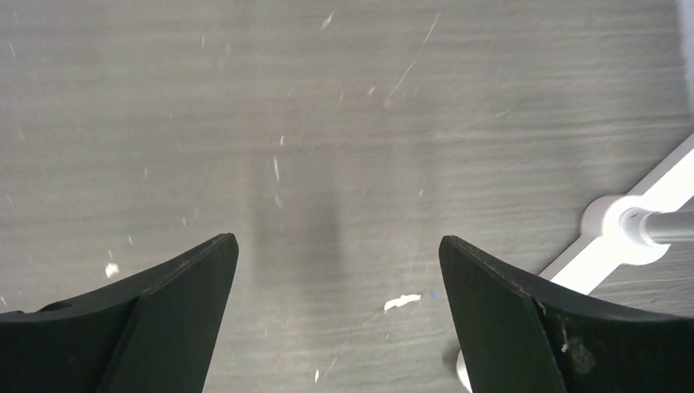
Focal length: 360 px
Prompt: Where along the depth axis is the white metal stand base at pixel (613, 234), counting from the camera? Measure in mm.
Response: 281 mm

